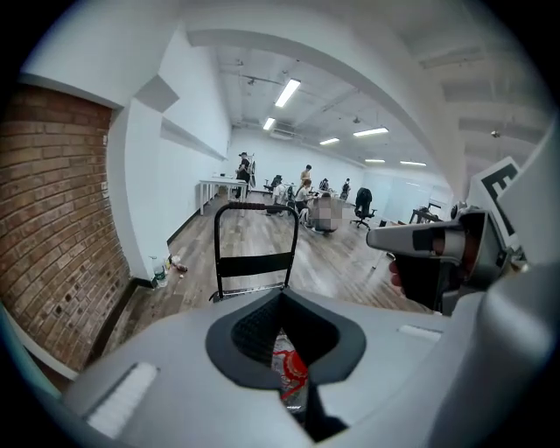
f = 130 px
The z-distance from the camera to the spot at pixel (207, 145) is eight feet.
Measured from the camera, the closer of the spot at pixel (177, 222) and the spot at pixel (299, 273) is the spot at pixel (299, 273).
Depth comparison of the spot at pixel (384, 275) and the spot at pixel (383, 182): the farther is the spot at pixel (383, 182).
The spot at pixel (222, 241) is at a depth of six feet.
The spot at pixel (369, 276) appears at a camera distance of five feet.
The Euclidean distance from the spot at pixel (383, 182) to the spot at pixel (222, 241) measures twenty-three feet.
